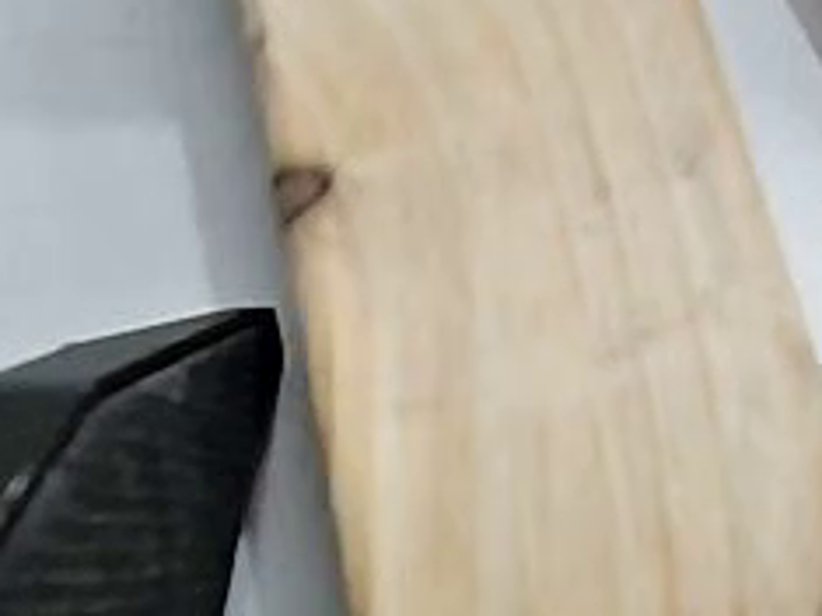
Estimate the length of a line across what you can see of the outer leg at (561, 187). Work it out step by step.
Actual span ≈ 3.9 cm
Endpoints: (285, 240), (745, 153)
Span in pixels = √((745 − 285)² + (240 − 153)²) = 468 px
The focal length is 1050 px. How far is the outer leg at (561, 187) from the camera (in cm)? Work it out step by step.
Distance from the camera = focal length × actual span ÷ span in pixels = 1050 × 3.9 ÷ 468 = 8.8 cm
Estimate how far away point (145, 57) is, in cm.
11.1
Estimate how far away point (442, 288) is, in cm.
8.5
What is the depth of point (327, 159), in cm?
8.8
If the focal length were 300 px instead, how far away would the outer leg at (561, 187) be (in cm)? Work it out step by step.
Distance from the camera = focal length × actual span ÷ span in pixels = 300 × 3.9 ÷ 468 = 2.5 cm
